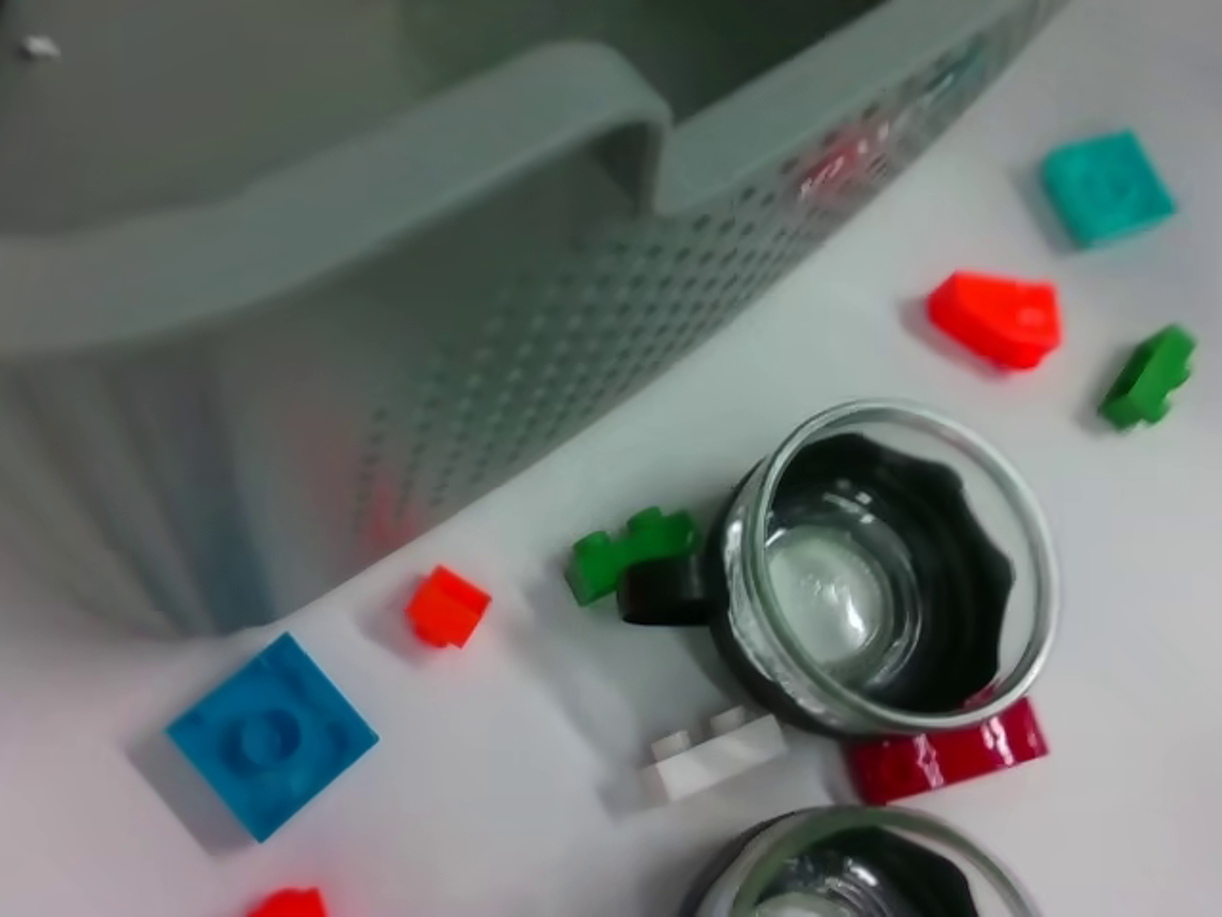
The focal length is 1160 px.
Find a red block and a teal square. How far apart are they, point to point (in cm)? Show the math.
Red block: pixel (1007, 319), depth ≈ 32.8 cm
Teal square: pixel (1110, 195), depth ≈ 35.8 cm
Offset across the image ≈ 5.9 cm
Depth offset = 35.8 - 32.8 = 3.0 cm
Total distance = √(offset across the image² + depth offset²) = √(5.9² + 3.0²) = 6.6 cm
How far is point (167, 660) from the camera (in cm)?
26.1
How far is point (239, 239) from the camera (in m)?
0.086
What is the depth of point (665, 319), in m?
0.234
